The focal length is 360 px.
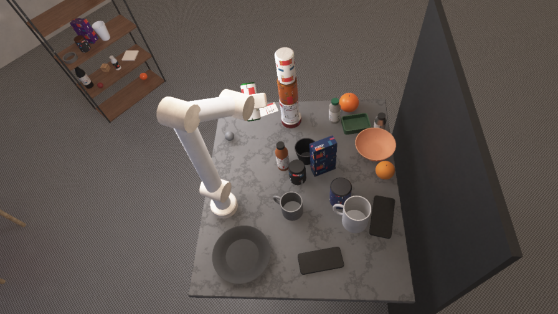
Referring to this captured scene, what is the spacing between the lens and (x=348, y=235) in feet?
4.116

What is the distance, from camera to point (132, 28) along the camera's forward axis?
262.5 cm

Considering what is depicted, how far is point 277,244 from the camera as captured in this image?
4.139 ft

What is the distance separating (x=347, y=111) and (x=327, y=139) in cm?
30.3

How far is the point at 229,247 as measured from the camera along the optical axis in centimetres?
126.9

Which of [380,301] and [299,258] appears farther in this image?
[299,258]

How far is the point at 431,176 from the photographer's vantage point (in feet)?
3.885

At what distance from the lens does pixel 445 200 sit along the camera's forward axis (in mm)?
1054

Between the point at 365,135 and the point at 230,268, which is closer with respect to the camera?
the point at 230,268

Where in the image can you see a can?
[340, 191]

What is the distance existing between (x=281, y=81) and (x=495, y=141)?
1884mm

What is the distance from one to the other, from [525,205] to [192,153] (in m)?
2.143

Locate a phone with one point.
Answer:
[382,217]

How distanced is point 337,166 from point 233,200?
41.9cm

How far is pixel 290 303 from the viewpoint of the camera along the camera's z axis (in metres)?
2.041

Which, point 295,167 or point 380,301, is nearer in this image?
point 380,301

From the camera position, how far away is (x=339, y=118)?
1.497 meters

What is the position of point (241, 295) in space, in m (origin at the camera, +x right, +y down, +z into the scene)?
(-0.123, 0.453, 1.181)

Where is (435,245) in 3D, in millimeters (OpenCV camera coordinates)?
(499, 281, 1151)

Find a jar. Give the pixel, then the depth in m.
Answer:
(297, 172), 1.302 m
